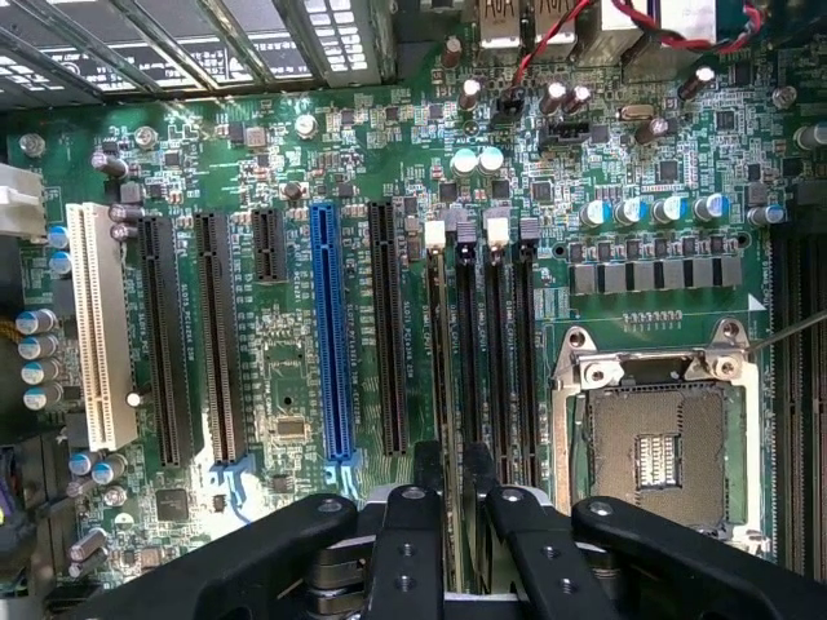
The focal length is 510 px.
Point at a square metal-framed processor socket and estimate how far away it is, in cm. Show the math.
Pixel: (659, 441)
Endpoints: (552, 437), (760, 432)
Size in the image = √((760 - 552)² + (437 - 432)²) = 208 px
True size ≈ 7.8 cm
Depth = focal length · true size / size in the image = 510 · 7.8 / 208 = 19.1 cm
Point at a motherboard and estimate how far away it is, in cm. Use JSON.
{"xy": [286, 375], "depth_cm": 19.1}
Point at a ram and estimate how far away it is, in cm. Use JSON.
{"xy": [446, 375], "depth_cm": 18.6}
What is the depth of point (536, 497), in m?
0.116
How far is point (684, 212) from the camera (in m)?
0.184
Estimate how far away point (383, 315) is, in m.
0.185
